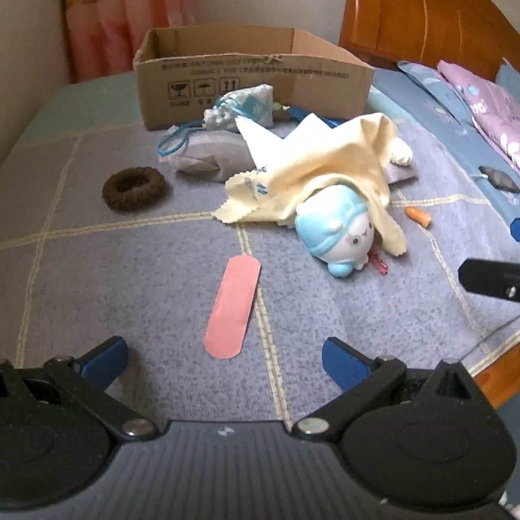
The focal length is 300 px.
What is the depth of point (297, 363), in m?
0.147
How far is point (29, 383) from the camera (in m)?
0.077
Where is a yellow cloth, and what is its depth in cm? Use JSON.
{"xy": [352, 154], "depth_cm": 15.3}
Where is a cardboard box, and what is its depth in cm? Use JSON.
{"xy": [185, 67], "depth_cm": 22.5}
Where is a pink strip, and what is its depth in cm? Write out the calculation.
Position in the image: (234, 300)
Edges: (215, 301), (250, 311)
Size in pixels = √((250 - 215)² + (311 - 301)²) = 36 px
Physical size ≈ 2.1 cm
Distance from the camera = focal length × physical size / size in pixels = 300 × 2.1 / 36 = 17.5 cm
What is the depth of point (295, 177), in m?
0.172
